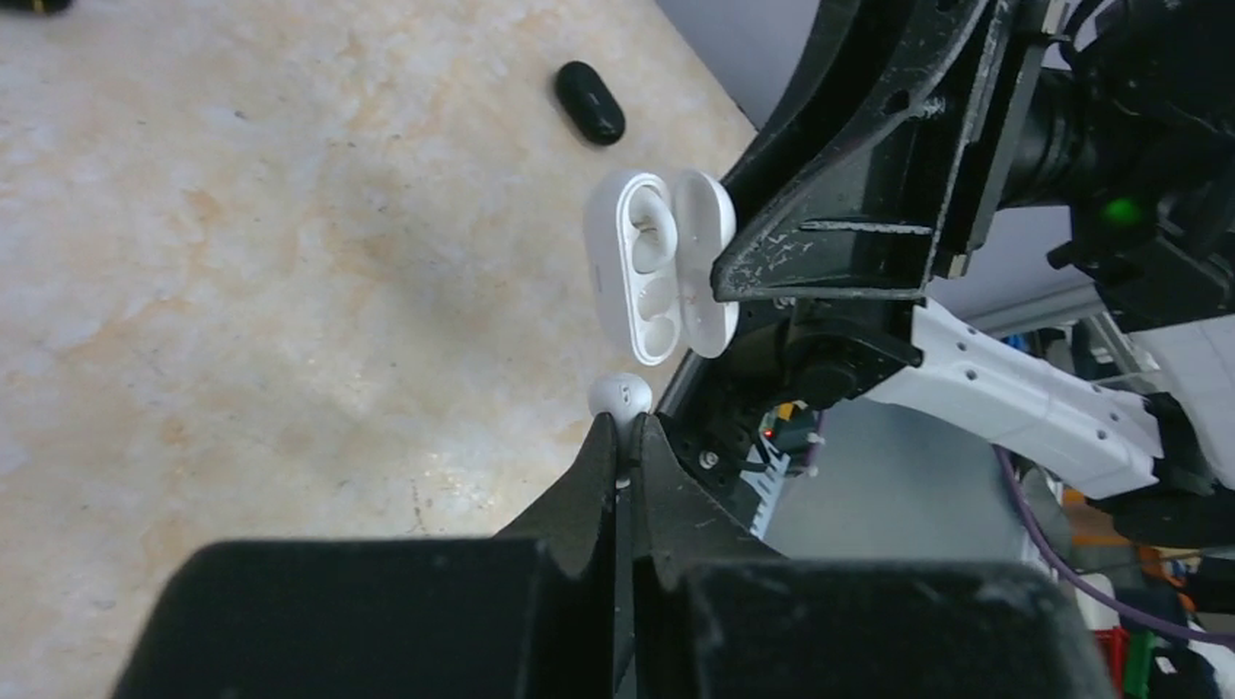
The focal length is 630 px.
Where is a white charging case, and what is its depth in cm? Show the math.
Position in the image: (657, 229)
Opposite edges: (658, 177), (664, 360)
Size in pixels = sqrt((664 - 658)**2 + (360 - 177)**2) = 183 px
Real size ~ 6.2 cm
Distance = focal length * real size / size in pixels = 630 * 6.2 / 183 = 21.3 cm
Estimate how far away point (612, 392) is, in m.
0.150
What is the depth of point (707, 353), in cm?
22.0
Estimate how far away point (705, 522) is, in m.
0.085
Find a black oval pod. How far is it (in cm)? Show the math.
Position in the image: (580, 91)
Opposite edges: (563, 66), (615, 141)
Size in pixels = sqrt((615 - 563)**2 + (141 - 66)**2) = 91 px
Real size ~ 6.6 cm
Distance = focal length * real size / size in pixels = 630 * 6.6 / 91 = 45.7 cm
